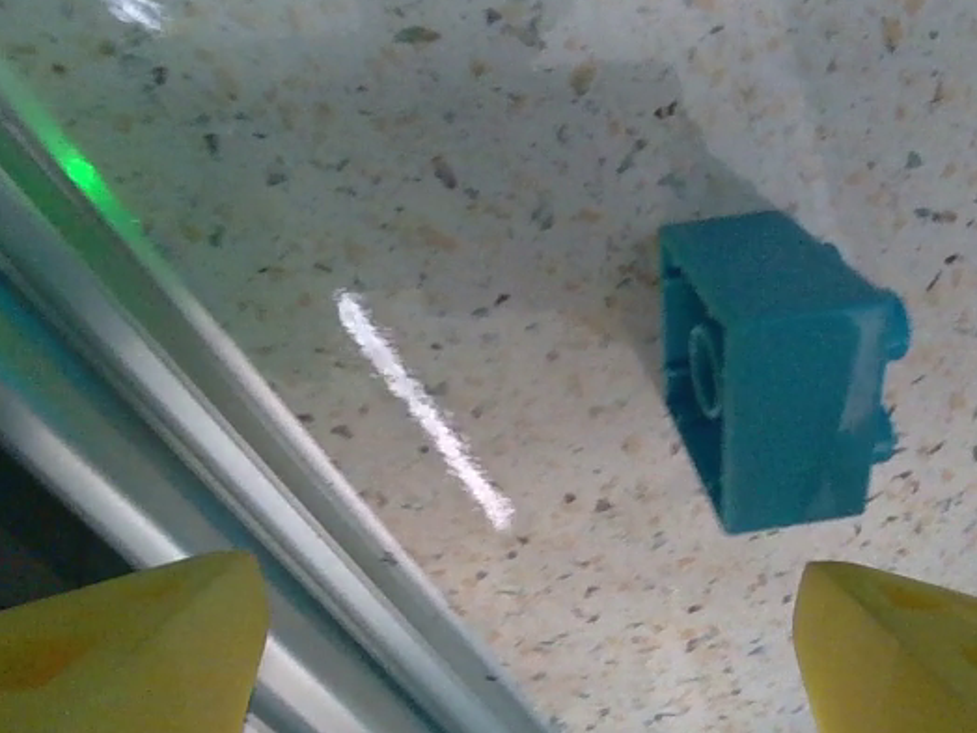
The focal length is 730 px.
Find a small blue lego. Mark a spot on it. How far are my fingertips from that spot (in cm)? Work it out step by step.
Where the fingertips would meet: at (528, 595), depth ≈ 9.3 cm
Small blue lego: at (782, 340), depth ≈ 8.1 cm
Ahead = object depth - fingertip depth = 8.1 - 9.3 = -1.2 cm
Right of the fingertips ≈ 2.8 cm
Down from the fingertips ≈ -3.3 cm
Straight-line distance = √(ahead² + right² + down²) = √((-1.2)² + 2.8² + (-3.3)²) = 4.5 cm
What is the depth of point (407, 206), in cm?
10.2
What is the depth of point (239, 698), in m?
0.088
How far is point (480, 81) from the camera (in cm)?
9.5
